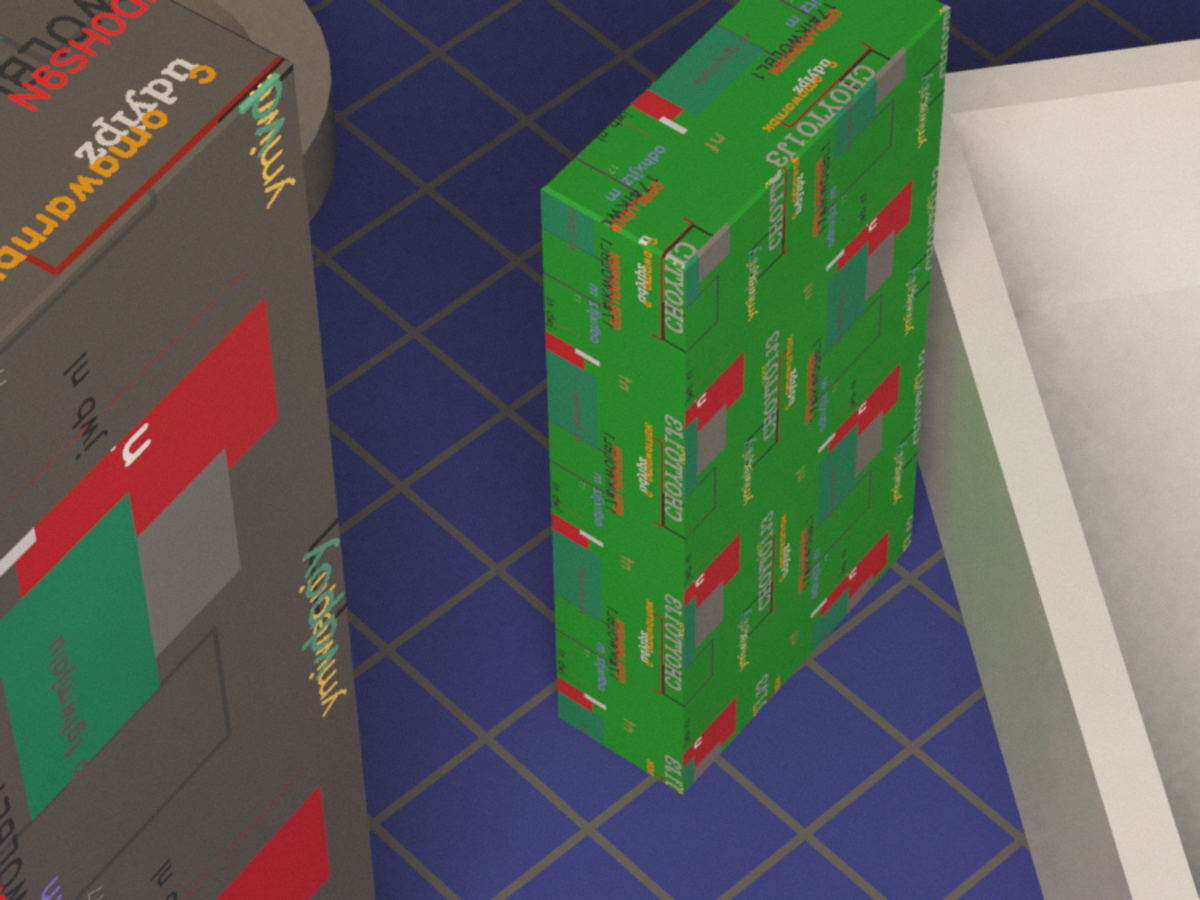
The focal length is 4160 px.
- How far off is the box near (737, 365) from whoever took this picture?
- About 819 mm
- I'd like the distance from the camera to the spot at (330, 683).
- About 743 mm
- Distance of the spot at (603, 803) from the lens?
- About 910 mm
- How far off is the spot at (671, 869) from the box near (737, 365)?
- About 134 mm
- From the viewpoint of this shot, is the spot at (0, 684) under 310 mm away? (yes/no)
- No
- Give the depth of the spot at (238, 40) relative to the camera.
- About 630 mm
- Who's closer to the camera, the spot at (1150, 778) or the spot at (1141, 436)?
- The spot at (1150, 778)
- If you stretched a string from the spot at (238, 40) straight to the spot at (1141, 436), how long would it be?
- About 390 mm
